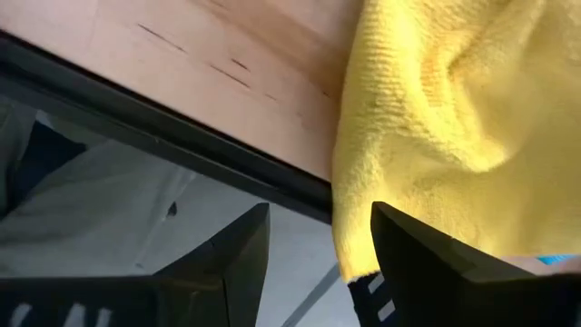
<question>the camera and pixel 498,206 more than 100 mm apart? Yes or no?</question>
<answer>Yes</answer>
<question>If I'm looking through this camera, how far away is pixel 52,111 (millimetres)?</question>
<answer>107 mm</answer>
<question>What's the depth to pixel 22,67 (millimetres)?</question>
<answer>99 mm</answer>
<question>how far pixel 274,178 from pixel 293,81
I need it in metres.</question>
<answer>0.044 m</answer>
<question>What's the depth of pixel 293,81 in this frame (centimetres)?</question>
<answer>11.1 cm</answer>
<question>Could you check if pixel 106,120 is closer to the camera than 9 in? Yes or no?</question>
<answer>Yes</answer>
